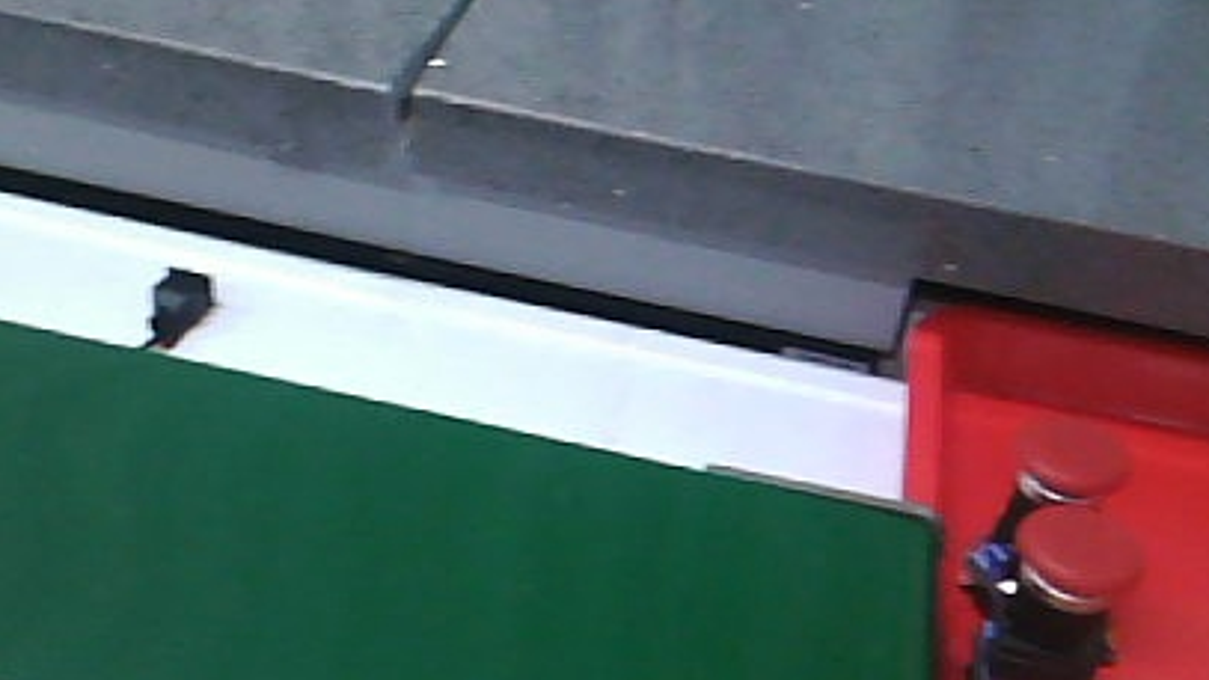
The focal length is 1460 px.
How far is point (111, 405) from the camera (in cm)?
47.1
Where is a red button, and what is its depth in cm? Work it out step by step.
Position in the image: (1082, 550)
Endpoints: (1027, 520), (1134, 584)
Size in pixels = √((1134 − 1027)² + (584 − 520)²) = 125 px
Physical size ≈ 3.7 cm
Depth = focal length × physical size / size in pixels = 1460 × 3.7 / 125 = 43.2 cm
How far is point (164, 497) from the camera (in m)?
0.442
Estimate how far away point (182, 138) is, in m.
0.642
